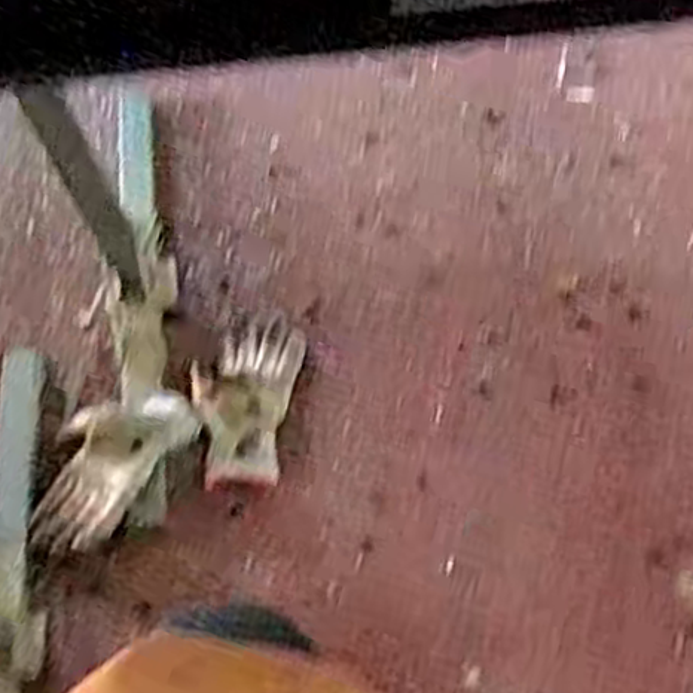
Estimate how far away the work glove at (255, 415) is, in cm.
115.3
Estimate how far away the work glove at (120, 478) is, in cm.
111.5
